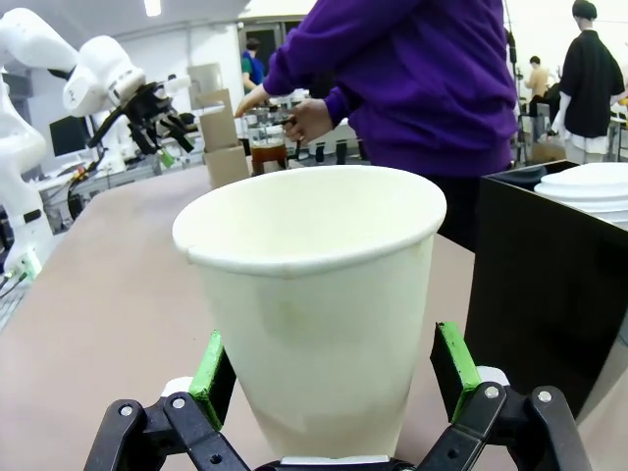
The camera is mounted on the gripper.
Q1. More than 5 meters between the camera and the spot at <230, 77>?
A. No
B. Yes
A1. B. Yes

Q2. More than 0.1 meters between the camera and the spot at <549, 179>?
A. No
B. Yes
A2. B. Yes

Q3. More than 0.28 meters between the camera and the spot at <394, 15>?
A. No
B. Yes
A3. B. Yes

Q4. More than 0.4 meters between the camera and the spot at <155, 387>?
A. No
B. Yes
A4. A. No

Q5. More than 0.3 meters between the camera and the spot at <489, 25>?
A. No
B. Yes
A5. B. Yes

